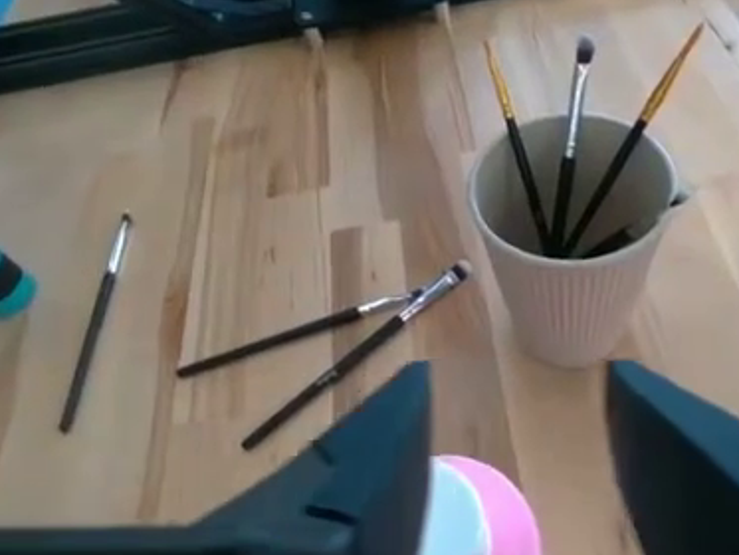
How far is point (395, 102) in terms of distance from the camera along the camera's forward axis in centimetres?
47.0

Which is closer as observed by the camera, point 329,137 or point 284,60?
point 329,137

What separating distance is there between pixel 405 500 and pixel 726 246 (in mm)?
323

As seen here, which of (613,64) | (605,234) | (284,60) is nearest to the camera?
(605,234)

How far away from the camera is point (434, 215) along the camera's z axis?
398 millimetres

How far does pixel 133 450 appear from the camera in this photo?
1.163ft

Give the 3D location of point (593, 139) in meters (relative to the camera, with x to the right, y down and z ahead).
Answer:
(0.098, -0.060, 0.268)

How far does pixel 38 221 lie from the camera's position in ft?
1.57

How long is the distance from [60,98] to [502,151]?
0.43 meters

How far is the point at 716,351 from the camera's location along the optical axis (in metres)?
0.30

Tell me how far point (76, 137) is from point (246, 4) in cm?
17.0

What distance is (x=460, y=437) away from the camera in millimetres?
312

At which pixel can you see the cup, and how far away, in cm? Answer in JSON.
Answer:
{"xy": [575, 242], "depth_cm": 28.6}

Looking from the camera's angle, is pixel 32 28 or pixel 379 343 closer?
pixel 379 343

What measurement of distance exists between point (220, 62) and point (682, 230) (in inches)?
15.35

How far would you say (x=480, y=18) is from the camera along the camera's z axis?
0.51m

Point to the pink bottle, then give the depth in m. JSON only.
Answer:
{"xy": [466, 532], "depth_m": 0.139}

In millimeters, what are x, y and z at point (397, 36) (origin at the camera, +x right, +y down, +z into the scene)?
(24, -194, 516)

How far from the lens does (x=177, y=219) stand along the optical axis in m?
0.45
